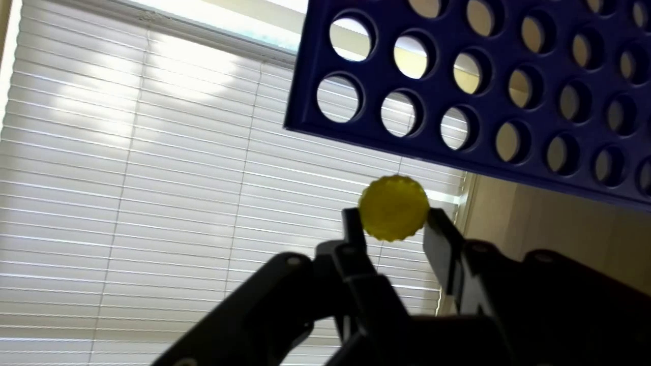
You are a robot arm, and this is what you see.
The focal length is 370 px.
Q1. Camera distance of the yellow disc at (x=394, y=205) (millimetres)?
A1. 156 millimetres.

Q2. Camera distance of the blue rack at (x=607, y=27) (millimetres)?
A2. 230 millimetres.

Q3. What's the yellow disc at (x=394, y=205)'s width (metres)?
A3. 0.03 metres.

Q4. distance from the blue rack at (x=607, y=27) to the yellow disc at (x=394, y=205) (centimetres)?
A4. 19 centimetres.

